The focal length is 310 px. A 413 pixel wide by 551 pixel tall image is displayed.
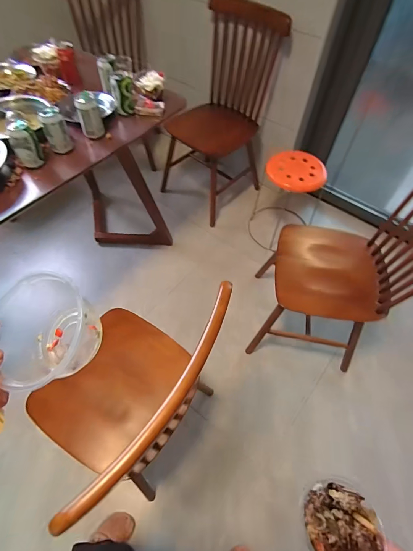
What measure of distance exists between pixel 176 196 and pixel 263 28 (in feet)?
3.299

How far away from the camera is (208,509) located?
104.8cm

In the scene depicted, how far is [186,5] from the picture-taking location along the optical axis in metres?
1.704

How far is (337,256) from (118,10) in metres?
1.829

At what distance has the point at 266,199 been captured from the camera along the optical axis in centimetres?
179.9

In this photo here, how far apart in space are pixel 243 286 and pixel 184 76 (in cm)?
135.0

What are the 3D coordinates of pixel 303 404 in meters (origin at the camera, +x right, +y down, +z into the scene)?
(0.410, 0.549, 1.269)

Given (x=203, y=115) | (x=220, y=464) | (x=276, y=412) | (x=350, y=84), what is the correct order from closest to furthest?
1. (x=220, y=464)
2. (x=276, y=412)
3. (x=350, y=84)
4. (x=203, y=115)

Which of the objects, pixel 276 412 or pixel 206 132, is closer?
pixel 276 412

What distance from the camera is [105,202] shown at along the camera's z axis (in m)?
1.820

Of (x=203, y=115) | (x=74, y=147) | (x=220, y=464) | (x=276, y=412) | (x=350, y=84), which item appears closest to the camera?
(x=74, y=147)

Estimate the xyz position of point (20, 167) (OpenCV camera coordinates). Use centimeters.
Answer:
(-53.6, -30.8, 89.1)

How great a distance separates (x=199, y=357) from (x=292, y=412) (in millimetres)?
967

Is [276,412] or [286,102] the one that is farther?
[286,102]

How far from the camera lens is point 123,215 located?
1.870 m

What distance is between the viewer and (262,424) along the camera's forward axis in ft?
3.998

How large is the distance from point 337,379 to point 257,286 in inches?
22.54

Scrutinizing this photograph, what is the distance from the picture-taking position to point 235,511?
41.54 inches

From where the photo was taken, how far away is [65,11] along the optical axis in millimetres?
1940

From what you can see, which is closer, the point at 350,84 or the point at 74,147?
the point at 74,147

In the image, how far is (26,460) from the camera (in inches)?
41.52

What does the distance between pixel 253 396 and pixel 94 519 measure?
71.1 cm

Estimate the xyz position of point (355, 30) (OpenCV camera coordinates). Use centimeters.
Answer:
(60.1, -98.3, 130.6)
